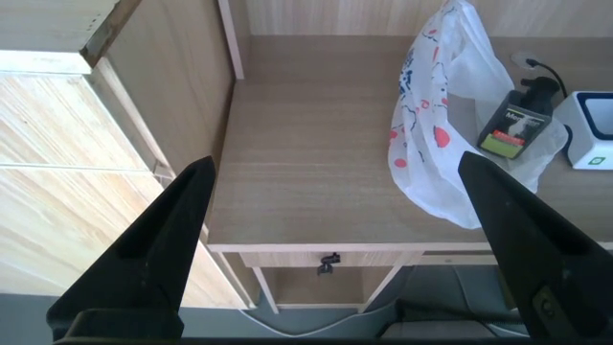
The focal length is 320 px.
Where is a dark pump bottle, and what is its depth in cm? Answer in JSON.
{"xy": [520, 120], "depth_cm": 43.9}
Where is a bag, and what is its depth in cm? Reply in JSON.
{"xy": [456, 84], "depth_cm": 55.3}
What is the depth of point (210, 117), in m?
0.499
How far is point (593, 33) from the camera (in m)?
0.679
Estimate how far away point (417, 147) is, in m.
0.440
